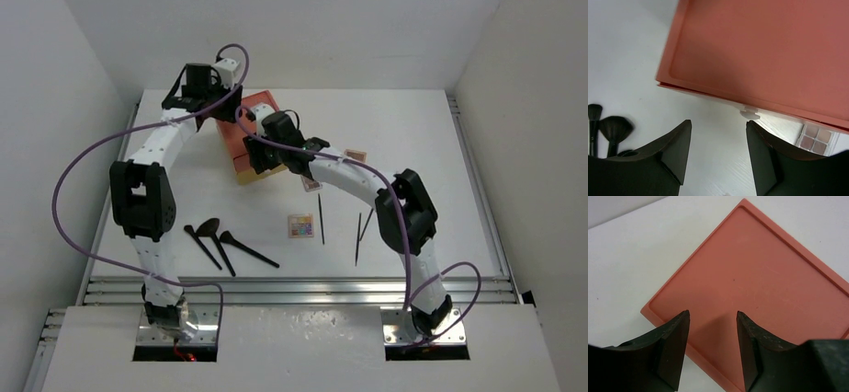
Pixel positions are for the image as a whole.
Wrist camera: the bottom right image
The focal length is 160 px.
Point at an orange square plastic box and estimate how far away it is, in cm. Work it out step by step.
Position in the image: (759, 277)
Edge pixels: (702, 369), (810, 252)
Apparent size = sqrt((810 - 702)^2 + (369 - 252)^2) = 159 px
Real size ≈ 18.2 cm
Distance = focal length * real size / apparent size = 160 * 18.2 / 159 = 18.3 cm
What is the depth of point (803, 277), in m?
0.185
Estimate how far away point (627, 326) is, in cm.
31.9
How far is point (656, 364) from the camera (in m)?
0.073
